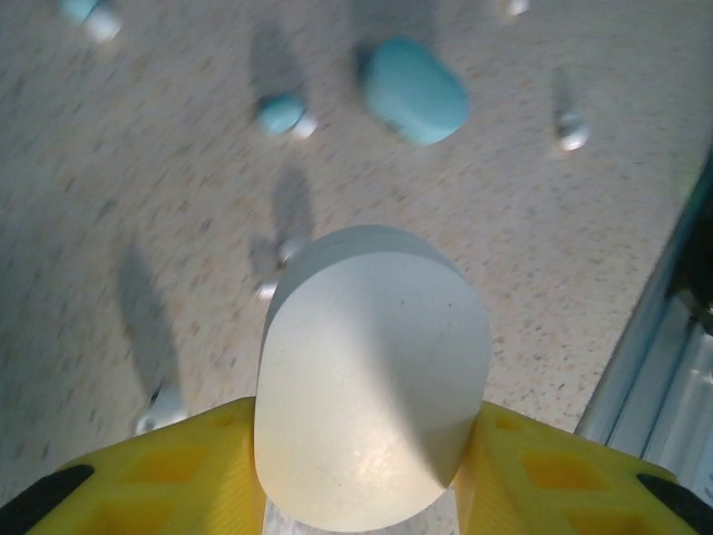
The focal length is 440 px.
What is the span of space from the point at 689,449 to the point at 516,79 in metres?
0.27

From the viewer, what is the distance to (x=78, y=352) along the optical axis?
0.532 feet

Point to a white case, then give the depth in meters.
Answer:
(373, 379), 0.071 meters

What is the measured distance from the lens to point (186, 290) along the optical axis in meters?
0.18

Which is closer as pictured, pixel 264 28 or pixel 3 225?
pixel 3 225

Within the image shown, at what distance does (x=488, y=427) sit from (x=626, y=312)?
0.27 m

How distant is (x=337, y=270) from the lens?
6.7 centimetres

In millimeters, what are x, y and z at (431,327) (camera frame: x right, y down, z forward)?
(12, 10, 72)

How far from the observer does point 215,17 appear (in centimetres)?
21.1

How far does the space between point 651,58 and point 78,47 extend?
418 millimetres

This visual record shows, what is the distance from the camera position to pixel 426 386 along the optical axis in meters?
0.07

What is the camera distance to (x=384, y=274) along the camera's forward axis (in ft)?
0.23

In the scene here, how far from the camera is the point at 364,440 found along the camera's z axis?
0.07 meters

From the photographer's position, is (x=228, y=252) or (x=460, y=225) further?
(x=460, y=225)

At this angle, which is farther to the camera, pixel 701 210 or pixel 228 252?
pixel 701 210

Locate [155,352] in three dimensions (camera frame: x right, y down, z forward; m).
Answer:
(-0.080, 0.034, 0.173)

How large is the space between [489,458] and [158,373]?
0.15m

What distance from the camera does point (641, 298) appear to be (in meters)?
0.30
